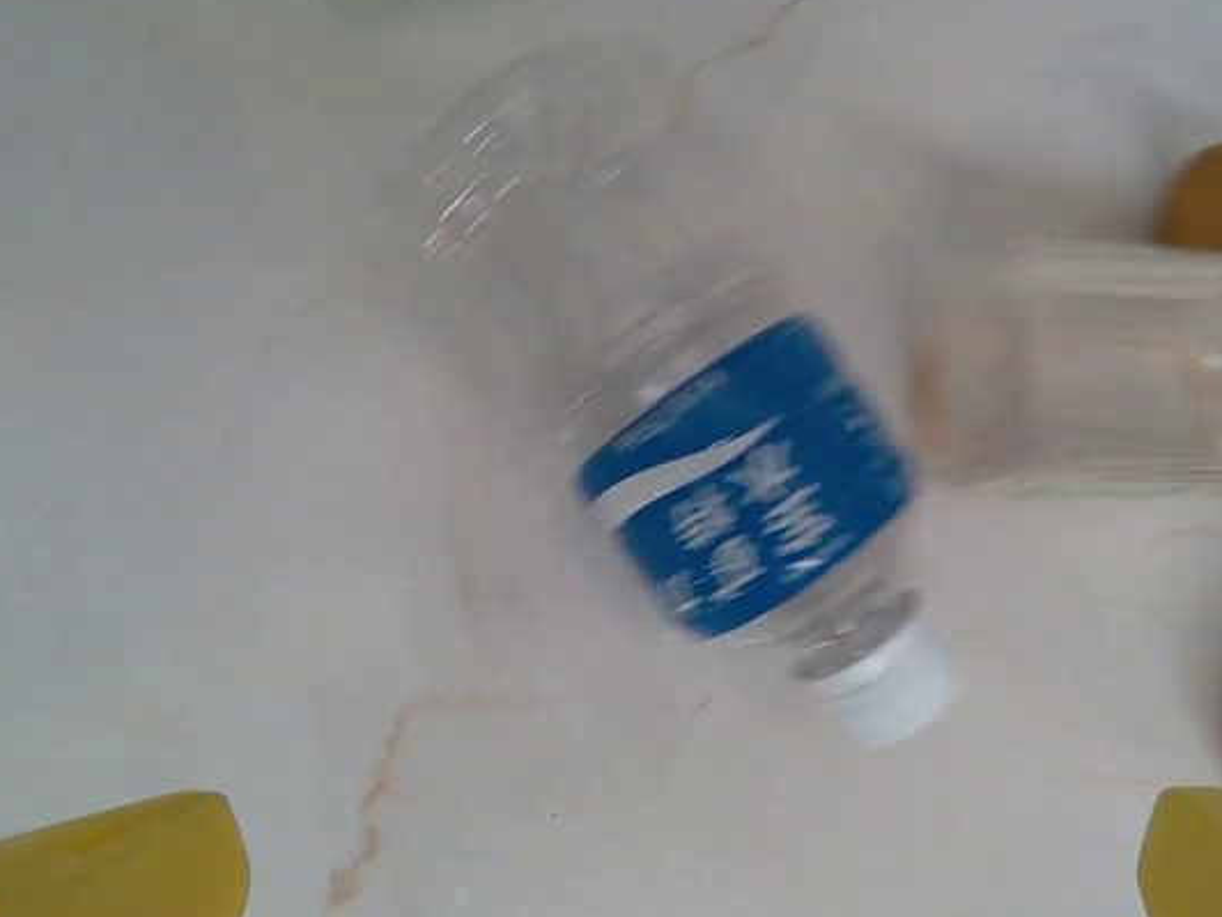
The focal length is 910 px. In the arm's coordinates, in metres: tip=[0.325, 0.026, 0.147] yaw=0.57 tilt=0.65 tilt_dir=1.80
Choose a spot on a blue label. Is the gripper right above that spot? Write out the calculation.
Blue label: pixel (733, 502)
Spot straight below the gripper: (557, 729)
Gap right in the image ≈ 0.027 m
Gap up in the image ≈ 0.047 m
Image right, in the arm's axes = (cos(yaw), sin(yaw)) = (cos(0.57), sin(0.57)) = (0.842, 0.540)
Image up, in the arm's axes = (-sin(yaw), cos(yaw)) = (-0.540, 0.842)
Move = gap right × image right + gap up × image up = 0.027 × (0.842, 0.540) + 0.047 × (-0.540, 0.842) = (-0.003, 0.054) m
Goal = tip + move = (0.325, 0.026) + (-0.003, 0.054) = (0.322, 0.080) m
Length of the move = √((-0.003)² + 0.054²) = 0.054 m
Lined up (within 0.02 m)? 0.054 ≥ 0.02, so no
